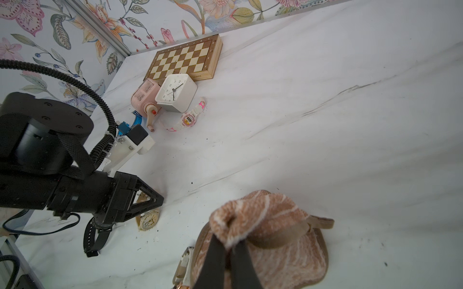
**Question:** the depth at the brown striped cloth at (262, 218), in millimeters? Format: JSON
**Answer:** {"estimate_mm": 81}

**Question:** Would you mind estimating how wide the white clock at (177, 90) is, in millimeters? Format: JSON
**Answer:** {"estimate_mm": 92}

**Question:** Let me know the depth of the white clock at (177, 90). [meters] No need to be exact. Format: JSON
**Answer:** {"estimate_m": 0.40}

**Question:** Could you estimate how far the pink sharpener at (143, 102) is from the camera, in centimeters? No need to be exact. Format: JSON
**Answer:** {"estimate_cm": 42}

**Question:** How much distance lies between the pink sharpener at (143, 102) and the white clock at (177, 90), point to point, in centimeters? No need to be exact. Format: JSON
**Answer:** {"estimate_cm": 10}

